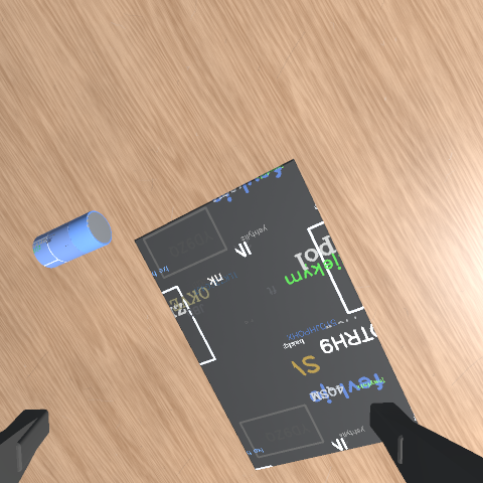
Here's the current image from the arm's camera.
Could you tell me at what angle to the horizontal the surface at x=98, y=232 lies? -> about 89 degrees
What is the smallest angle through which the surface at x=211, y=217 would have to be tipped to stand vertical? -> about 90 degrees
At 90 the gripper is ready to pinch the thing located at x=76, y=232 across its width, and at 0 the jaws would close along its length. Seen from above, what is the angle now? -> about 23 degrees
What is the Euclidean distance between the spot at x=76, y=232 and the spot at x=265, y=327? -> about 14 centimeters
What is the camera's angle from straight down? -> about 15 degrees
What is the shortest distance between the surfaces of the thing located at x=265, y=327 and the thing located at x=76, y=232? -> about 4 centimeters
